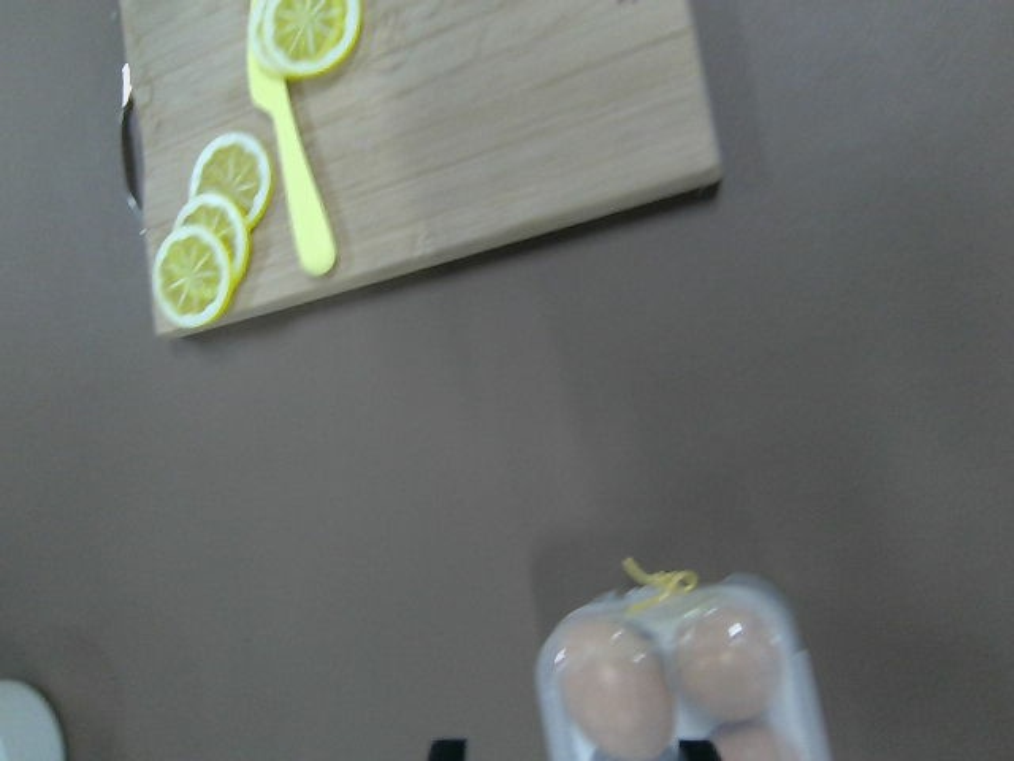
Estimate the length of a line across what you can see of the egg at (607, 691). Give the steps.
Physical size ≈ 4.2 cm
Edge pixels: (564, 706), (664, 673)
Size in the image = √((664 − 564)² + (706 − 673)²) = 105 px
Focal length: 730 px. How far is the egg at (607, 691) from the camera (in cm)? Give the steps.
Depth = focal length × physical size / size in the image = 730 × 4.2 / 105 = 29.2 cm
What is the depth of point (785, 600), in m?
0.316
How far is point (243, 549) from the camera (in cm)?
42.7
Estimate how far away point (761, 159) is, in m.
0.324
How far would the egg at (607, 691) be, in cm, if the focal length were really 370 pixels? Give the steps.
Depth = focal length × physical size / size in the image = 370 × 4.2 / 105 = 14.8 cm
